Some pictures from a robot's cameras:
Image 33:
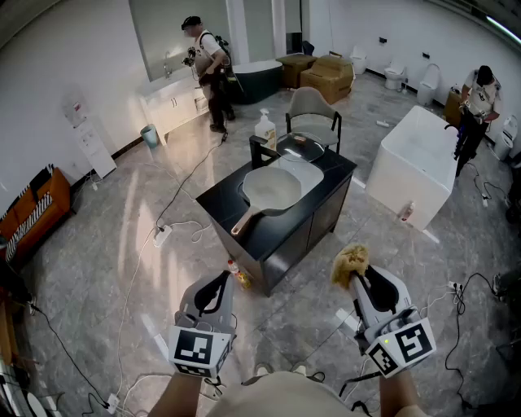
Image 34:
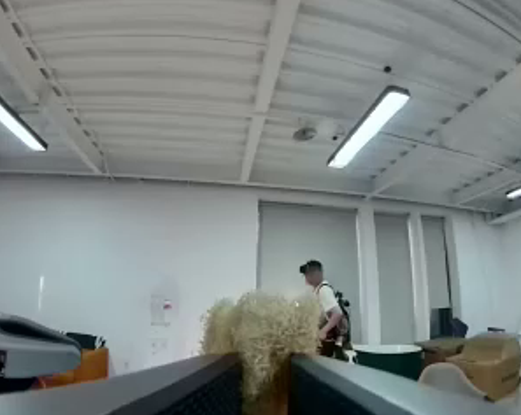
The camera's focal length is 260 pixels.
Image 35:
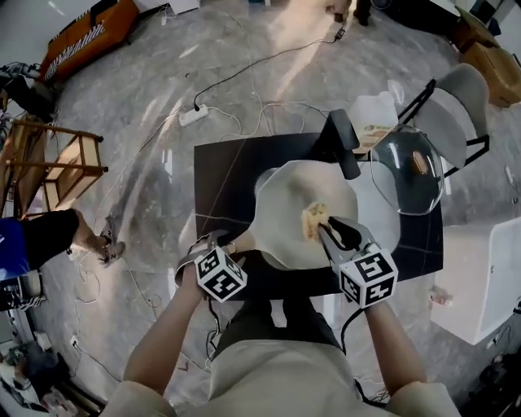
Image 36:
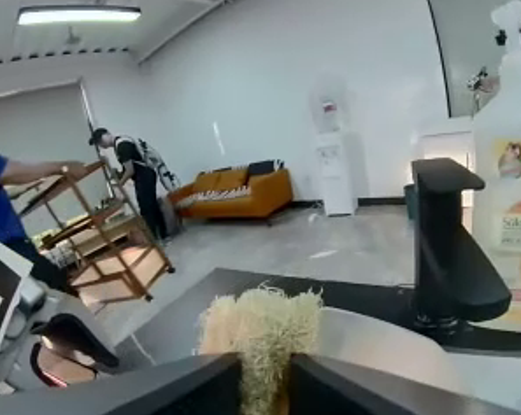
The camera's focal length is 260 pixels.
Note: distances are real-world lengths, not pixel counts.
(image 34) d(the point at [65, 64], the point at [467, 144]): 13.0 feet
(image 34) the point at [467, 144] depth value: 8.2 feet
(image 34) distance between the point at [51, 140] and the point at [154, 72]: 6.3 feet
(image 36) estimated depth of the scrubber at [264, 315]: 0.4 feet
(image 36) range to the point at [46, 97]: 9.9 feet
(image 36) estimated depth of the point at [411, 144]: 7.5 feet
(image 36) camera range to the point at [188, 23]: 10.0 feet
